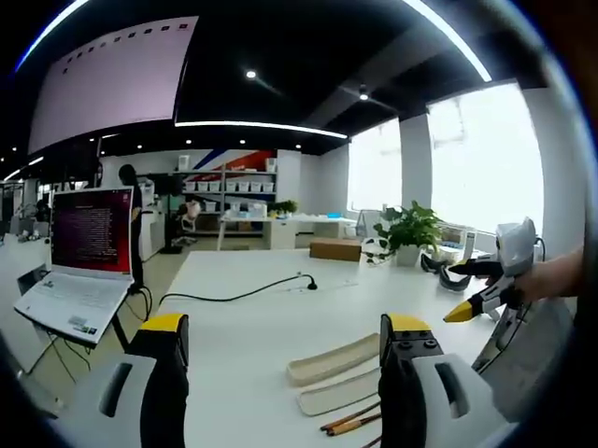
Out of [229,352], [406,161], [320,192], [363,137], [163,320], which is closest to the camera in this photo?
[163,320]

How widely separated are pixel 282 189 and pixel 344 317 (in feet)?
19.253

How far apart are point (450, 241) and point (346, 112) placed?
3.354m

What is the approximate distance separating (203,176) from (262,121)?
8.761 feet

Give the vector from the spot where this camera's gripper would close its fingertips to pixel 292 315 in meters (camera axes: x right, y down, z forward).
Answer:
(0.000, 0.210, 0.415)

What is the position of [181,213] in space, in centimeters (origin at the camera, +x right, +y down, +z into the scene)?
(-274.8, -33.7, 430.6)

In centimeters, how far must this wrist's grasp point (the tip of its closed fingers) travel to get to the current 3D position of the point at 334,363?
32.8

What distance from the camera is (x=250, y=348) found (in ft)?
1.253

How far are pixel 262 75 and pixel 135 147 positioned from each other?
5235 millimetres

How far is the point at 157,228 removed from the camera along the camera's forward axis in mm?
3662

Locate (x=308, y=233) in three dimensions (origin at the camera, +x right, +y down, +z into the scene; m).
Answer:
(0.420, 0.189, 5.497)

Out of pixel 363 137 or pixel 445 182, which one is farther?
pixel 363 137

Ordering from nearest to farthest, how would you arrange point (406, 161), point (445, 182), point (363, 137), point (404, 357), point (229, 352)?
point (404, 357) < point (229, 352) < point (445, 182) < point (406, 161) < point (363, 137)

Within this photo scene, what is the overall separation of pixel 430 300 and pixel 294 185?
5.970 meters

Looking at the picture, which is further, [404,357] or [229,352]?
[229,352]

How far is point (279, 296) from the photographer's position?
0.660m

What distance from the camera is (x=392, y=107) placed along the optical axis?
9.569ft

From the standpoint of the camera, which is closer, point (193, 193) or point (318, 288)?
point (318, 288)

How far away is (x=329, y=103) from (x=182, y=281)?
3.941m

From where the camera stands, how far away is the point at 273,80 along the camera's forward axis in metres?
2.707

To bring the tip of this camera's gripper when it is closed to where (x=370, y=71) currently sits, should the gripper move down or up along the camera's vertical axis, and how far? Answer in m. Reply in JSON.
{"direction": "up", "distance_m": 2.340}

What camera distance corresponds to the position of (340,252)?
1.110 meters

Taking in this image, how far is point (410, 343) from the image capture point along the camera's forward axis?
0.066 metres

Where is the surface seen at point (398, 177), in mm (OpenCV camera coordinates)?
(2022, -949, 3351)

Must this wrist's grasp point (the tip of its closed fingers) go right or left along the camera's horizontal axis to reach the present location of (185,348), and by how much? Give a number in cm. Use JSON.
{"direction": "left", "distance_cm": 5.7}

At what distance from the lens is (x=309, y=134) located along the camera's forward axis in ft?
18.127

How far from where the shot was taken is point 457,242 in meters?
1.716
